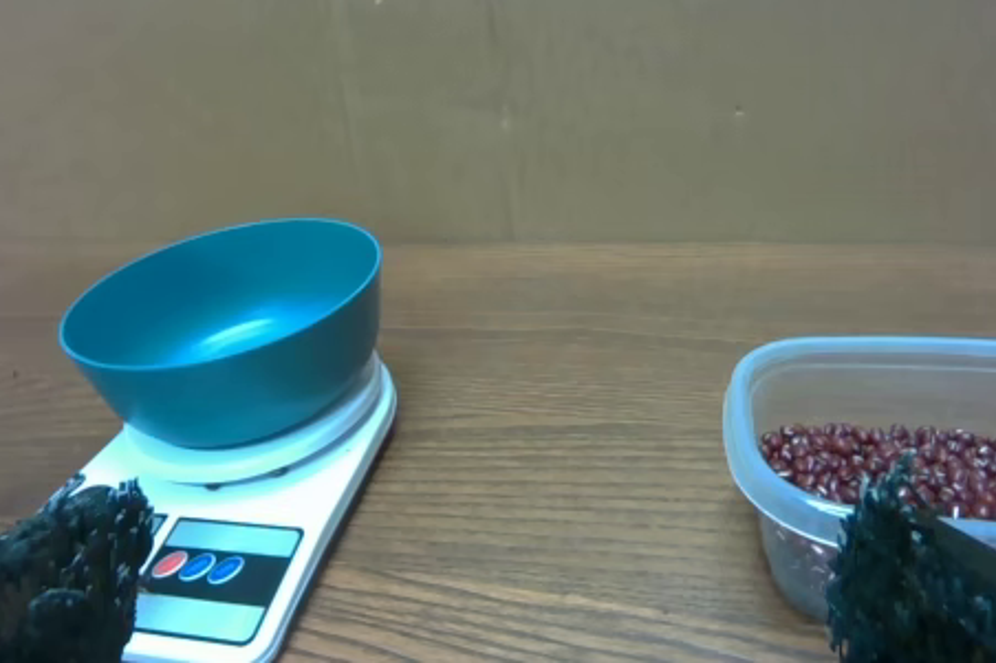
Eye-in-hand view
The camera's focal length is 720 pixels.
Of the two sideways gaps around the white scale at column 250, row 501, is the gap to the left border the larger one?

no

If this picture were projected onto a translucent screen, which side would the blue bowl at column 221, row 333 be on for someone watching from behind it: left or right?

right

